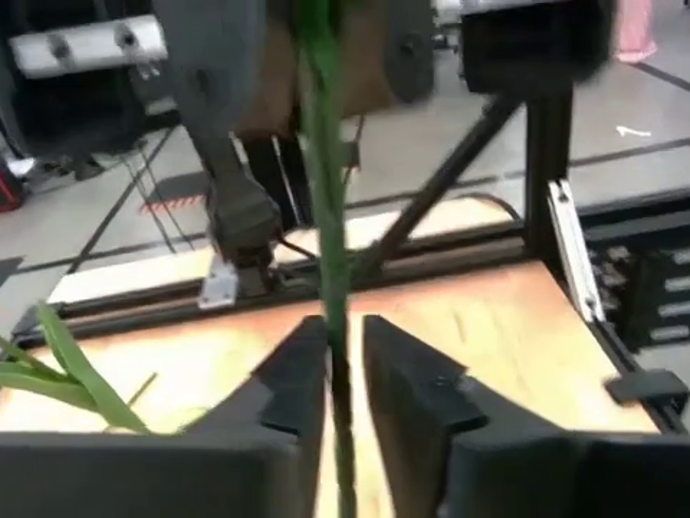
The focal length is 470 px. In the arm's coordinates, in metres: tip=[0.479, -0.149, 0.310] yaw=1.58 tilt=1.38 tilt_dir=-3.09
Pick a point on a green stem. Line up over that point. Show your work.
Green stem: at (28, 357)
Where the gripper would land: (343, 345)
Error right in the image ≈ -0.178 m
Error up in the image ≈ 0.105 m (as if seen from straight overhead; perspective puts the point's pixel below the landing spot)
Image right, in the arm's axes = (cos(yaw), sin(yaw)) = (cos(1.58), sin(1.58)) = (-0.009, 1.000)
Image up, in the arm's axes = (-sin(yaw), cos(yaw)) = (-1.000, -0.009)
Move = error right · image right + error up · image up = -0.178 · (-0.009, 1.000) + 0.105 · (-1.000, -0.009) = (-0.103, -0.179) m
Target = tip + move = (0.479, -0.149) + (-0.103, -0.179) = (0.376, -0.328) m
Distance to move = √((-0.103)² + (-0.179)²) = 0.207 m
Already lined up (within 0.02 m)? 0.207 ≥ 0.02, so no
